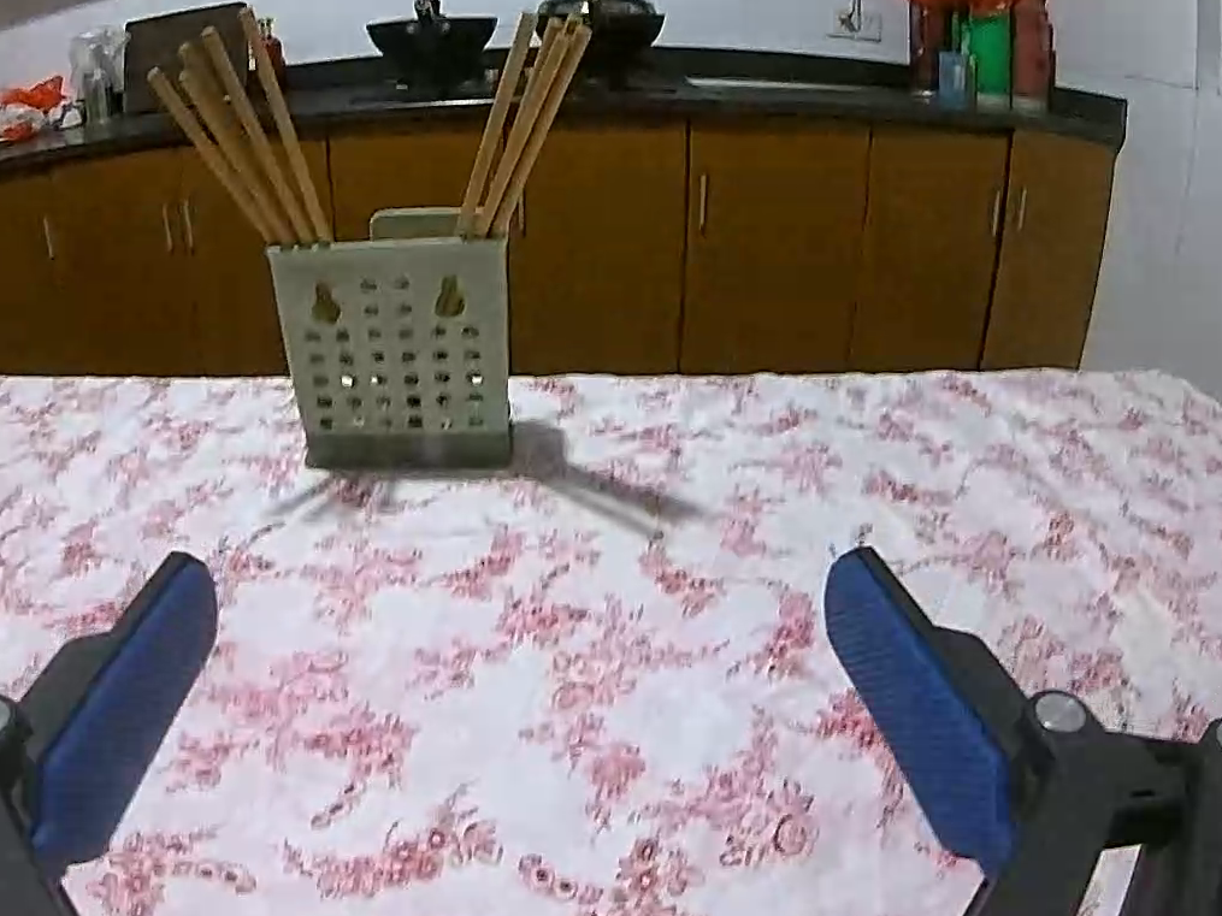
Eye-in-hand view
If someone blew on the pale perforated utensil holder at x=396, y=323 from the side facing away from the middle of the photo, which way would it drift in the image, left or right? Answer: right
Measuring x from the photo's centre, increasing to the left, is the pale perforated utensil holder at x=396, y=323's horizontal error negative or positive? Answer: positive
